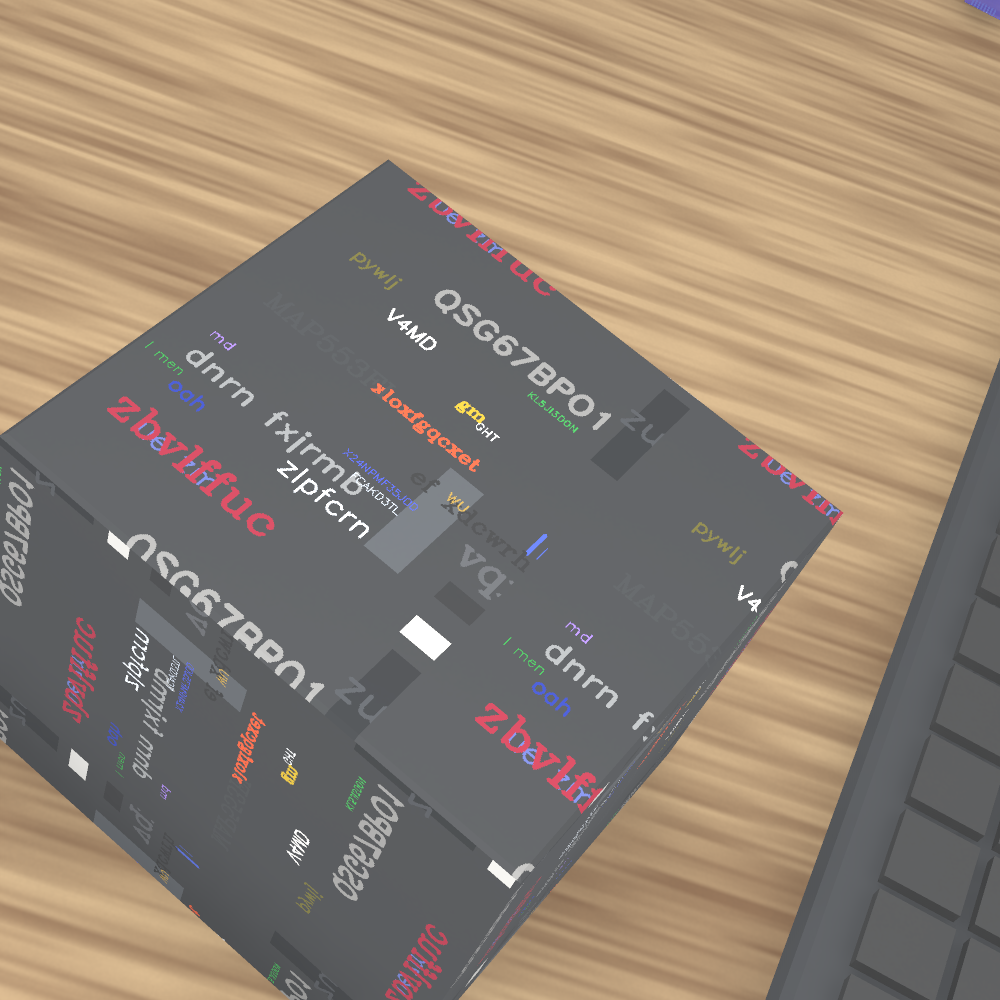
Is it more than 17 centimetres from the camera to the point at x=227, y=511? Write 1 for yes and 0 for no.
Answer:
1
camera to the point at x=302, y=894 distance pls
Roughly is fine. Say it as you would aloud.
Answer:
Thirty centimetres.
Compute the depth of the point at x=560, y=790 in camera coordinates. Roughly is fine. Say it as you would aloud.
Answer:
Twenty-six centimetres.
